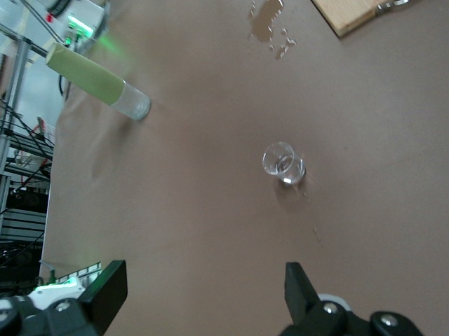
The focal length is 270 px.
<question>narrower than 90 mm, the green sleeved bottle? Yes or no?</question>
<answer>yes</answer>
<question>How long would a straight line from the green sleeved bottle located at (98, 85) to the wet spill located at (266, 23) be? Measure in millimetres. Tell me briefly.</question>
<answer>Estimated: 386 mm.</answer>
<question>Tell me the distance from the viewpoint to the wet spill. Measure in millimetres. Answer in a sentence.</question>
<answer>I'd estimate 563 mm.</answer>
